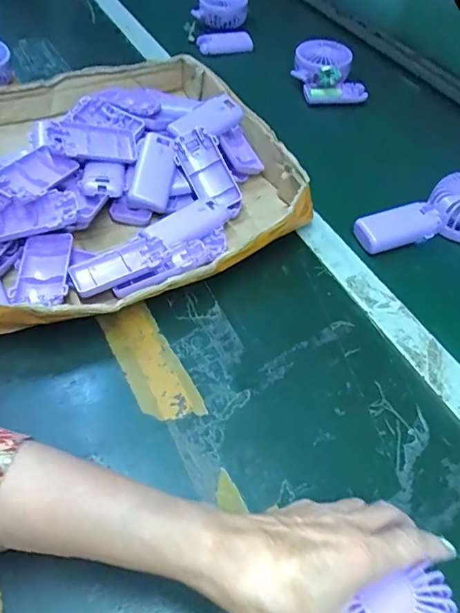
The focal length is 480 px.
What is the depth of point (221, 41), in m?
0.836
